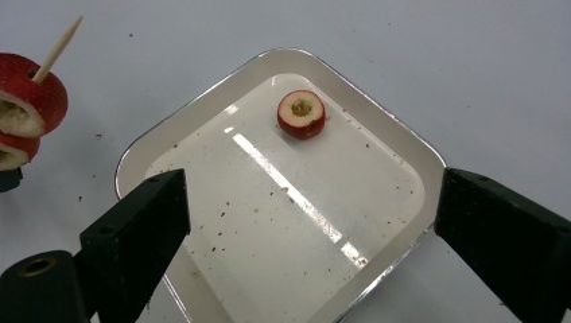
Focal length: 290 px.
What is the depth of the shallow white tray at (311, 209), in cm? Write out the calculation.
Real span ≈ 15.1 cm
Opposite edges: (166, 279), (394, 119)
Apparent span = sqrt((394 - 166)^2 + (279 - 119)^2) = 279 px
Distance = focal length * real span / apparent span = 290 * 15.1 / 279 = 15.7 cm
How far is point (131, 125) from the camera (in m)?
0.21
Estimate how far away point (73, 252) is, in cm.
17.4
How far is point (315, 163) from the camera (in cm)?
17.8
